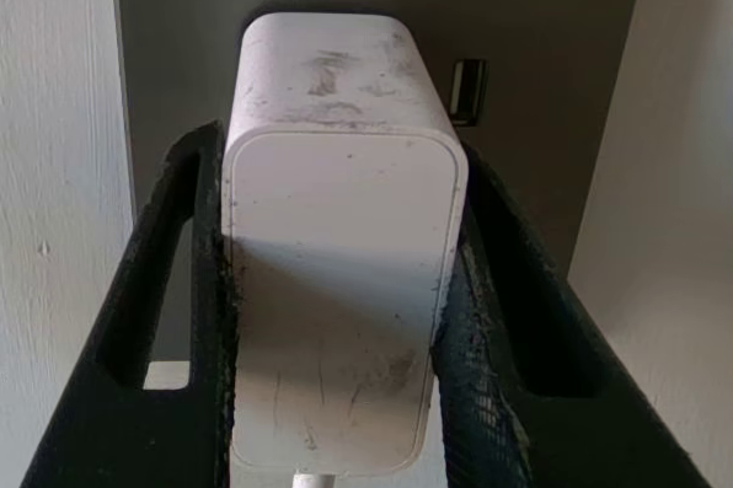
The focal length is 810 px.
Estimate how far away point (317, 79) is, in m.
0.108
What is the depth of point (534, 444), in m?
0.073
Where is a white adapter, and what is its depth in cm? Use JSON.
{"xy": [341, 250], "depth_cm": 10.1}
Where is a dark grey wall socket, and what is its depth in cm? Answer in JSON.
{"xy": [574, 28], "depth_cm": 13.8}
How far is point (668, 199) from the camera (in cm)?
17.2
